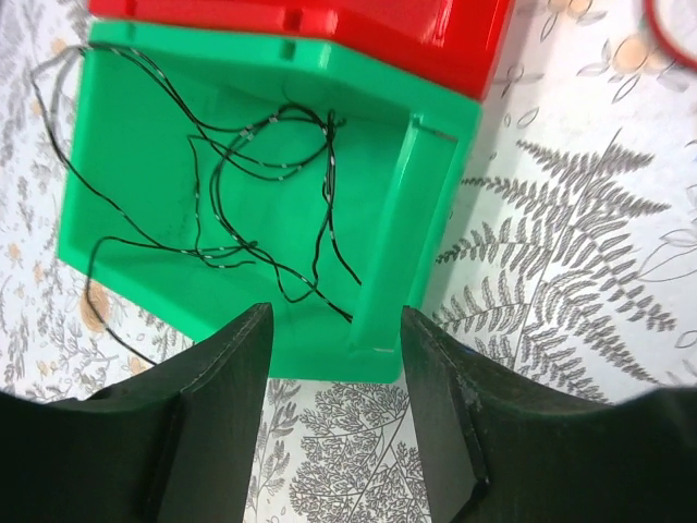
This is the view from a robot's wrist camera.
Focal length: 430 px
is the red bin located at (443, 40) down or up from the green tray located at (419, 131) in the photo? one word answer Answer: up
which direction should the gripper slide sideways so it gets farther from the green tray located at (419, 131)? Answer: left
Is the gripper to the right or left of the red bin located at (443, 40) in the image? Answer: left
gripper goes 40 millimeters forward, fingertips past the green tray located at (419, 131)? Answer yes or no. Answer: no
